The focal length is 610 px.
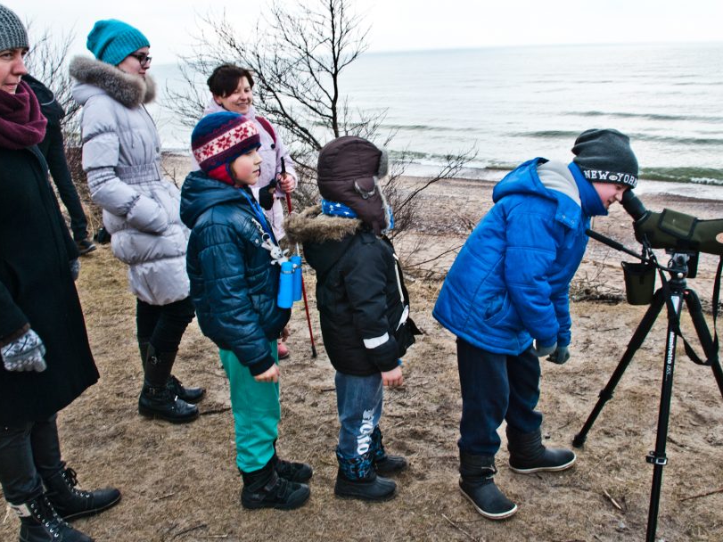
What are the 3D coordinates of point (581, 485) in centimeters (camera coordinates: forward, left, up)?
(281, -102, -99)

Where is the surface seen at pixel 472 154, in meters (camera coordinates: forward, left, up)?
(23.45, -4.26, 4.48)

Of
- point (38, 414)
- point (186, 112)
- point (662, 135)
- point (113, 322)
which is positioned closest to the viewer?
point (38, 414)

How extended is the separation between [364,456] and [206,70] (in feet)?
21.5

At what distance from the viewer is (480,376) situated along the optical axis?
2595 mm

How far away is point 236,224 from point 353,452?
3.70ft

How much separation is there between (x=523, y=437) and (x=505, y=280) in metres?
0.91

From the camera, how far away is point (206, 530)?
2.60 meters

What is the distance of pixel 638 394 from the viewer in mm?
3576

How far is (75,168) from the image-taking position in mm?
9388

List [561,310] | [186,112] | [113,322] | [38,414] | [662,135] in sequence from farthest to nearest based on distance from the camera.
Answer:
[662,135]
[186,112]
[113,322]
[561,310]
[38,414]

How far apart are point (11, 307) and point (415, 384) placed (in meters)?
2.40

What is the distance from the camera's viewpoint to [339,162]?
2.32 m

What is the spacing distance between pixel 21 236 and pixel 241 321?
2.67 feet

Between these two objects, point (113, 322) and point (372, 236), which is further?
point (113, 322)

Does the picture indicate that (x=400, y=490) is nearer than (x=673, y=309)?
No

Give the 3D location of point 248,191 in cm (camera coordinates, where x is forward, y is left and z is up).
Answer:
(261, 48, 34)

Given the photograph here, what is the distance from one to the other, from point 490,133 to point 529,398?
1052 inches

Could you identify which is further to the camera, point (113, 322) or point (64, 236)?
point (113, 322)

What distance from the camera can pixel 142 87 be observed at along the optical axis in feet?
10.2

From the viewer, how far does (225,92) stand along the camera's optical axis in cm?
339

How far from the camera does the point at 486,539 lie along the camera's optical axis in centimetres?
249

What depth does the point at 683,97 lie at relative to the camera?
3630 cm
